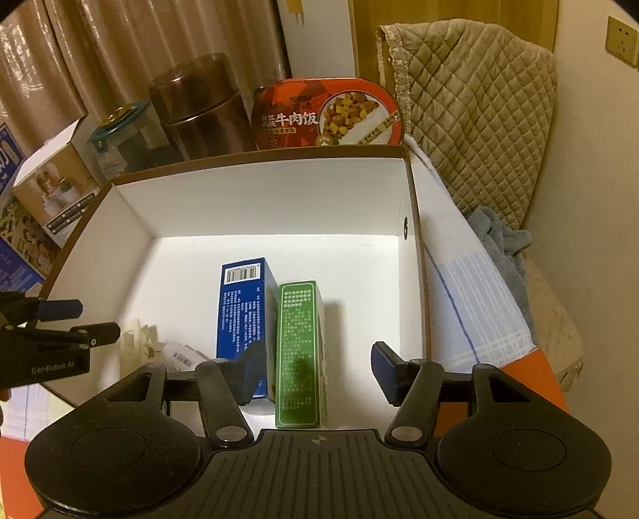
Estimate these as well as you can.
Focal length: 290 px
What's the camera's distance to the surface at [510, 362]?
around 22.9 centimeters

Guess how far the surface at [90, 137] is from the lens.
around 29.9 centimeters

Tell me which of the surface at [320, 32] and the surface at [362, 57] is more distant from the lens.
the surface at [320, 32]

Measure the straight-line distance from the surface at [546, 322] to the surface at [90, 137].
around 93.7 centimeters

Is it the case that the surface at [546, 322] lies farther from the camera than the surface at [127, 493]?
yes

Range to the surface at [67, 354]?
around 14.2 centimeters

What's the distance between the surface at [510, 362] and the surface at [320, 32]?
around 68.4 centimeters

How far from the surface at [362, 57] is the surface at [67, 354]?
around 52.5 centimeters

